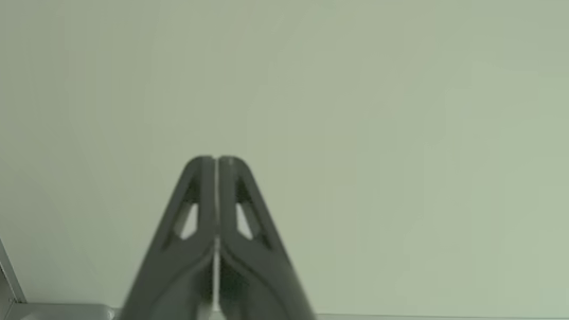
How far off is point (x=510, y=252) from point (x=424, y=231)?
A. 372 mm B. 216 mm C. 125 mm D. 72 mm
C

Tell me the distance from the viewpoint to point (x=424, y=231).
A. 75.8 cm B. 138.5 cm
A

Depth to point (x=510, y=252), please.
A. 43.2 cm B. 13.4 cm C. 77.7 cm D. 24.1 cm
C

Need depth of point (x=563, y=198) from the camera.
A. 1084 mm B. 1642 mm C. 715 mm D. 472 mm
C

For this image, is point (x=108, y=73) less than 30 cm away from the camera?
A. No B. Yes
A

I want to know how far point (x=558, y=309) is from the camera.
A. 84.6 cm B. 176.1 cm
A

